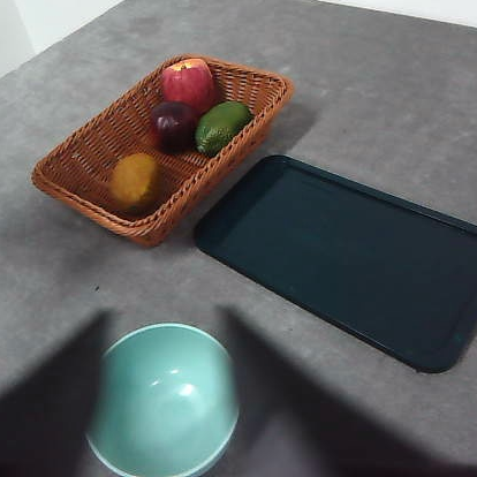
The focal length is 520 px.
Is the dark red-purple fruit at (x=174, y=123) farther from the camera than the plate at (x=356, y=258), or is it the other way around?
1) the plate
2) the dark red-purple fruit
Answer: 2)
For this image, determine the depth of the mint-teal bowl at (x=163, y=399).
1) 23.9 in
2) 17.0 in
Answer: 2)
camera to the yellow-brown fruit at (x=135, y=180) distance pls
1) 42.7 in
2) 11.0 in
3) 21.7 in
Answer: 3)
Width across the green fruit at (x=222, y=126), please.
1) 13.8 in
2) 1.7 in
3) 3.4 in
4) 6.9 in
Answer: 2)
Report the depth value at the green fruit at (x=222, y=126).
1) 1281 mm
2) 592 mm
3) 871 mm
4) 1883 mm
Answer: 2)
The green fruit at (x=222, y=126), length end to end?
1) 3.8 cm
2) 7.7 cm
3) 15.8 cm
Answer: 2)
